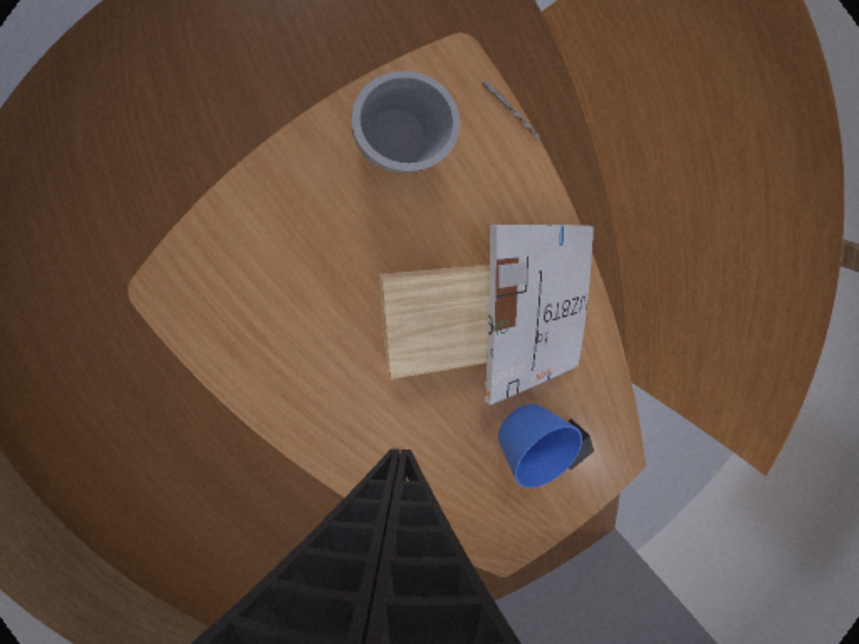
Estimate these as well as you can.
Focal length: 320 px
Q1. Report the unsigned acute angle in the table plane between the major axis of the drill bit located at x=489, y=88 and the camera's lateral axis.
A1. 39 deg.

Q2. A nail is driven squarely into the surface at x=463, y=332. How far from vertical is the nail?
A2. 0 deg.

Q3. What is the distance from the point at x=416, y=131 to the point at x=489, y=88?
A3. 6.7 centimetres.

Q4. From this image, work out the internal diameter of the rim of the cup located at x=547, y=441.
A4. 6.9 centimetres.

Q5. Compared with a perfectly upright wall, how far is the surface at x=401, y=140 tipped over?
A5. 90 deg.

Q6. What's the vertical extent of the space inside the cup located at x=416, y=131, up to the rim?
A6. 4.1 centimetres.

